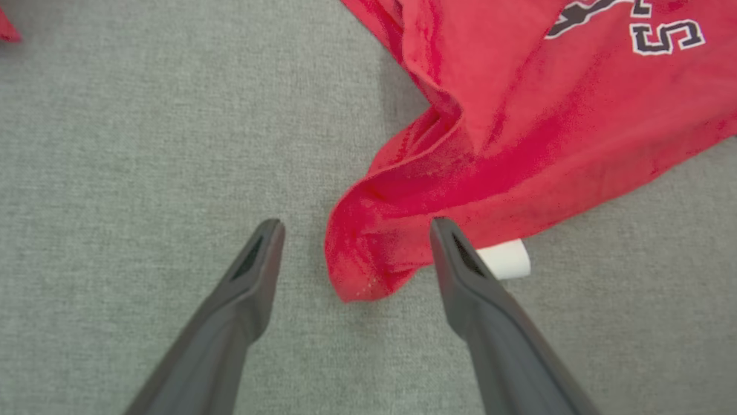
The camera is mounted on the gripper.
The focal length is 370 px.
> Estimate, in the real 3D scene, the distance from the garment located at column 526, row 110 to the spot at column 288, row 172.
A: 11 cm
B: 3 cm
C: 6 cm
A
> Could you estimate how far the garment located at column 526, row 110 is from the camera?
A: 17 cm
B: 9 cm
A
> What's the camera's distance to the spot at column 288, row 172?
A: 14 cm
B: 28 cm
A
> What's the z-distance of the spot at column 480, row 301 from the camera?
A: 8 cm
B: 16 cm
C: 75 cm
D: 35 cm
A
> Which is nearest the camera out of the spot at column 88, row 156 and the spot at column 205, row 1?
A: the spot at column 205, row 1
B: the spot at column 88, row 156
B
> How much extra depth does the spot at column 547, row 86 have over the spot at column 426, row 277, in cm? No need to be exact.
3 cm.
